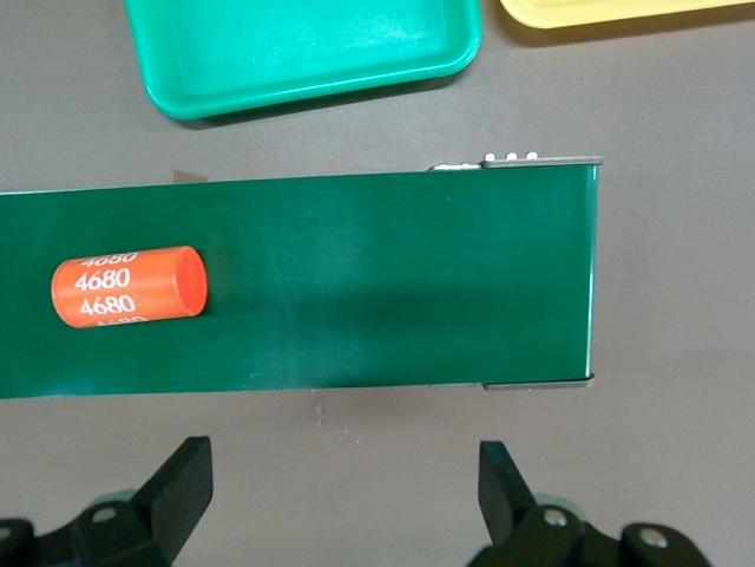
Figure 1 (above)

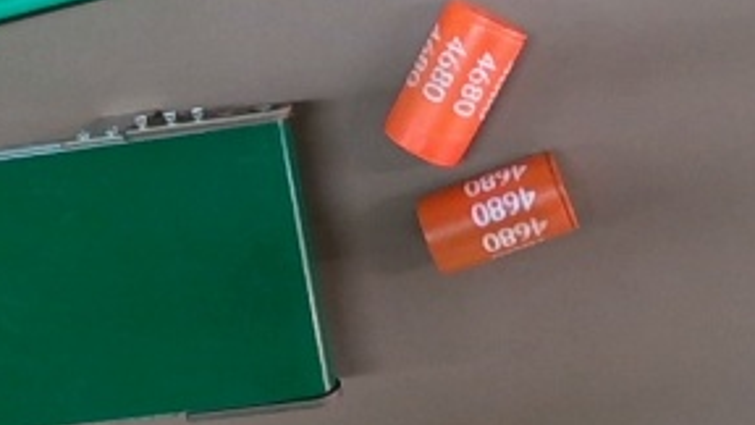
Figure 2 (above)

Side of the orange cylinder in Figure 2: right.
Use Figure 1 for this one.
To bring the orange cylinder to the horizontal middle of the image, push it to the right.
